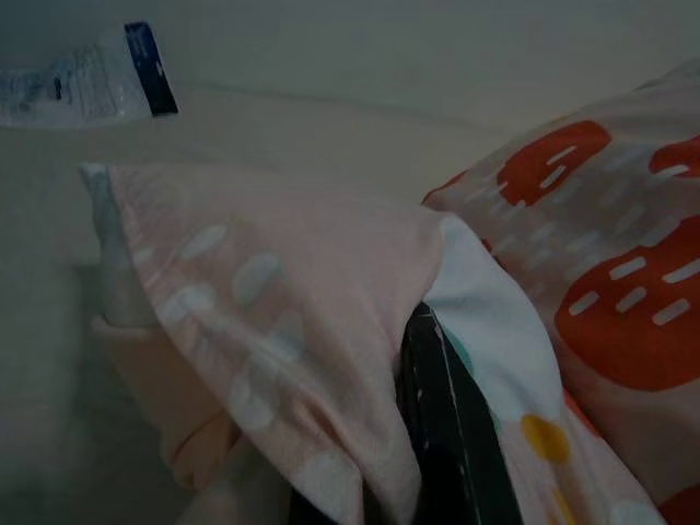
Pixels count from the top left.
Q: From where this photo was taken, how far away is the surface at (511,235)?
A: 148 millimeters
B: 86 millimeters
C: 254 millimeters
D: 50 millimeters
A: C
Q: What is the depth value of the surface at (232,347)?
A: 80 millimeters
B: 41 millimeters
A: A
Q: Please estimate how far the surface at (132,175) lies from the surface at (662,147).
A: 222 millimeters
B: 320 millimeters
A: A
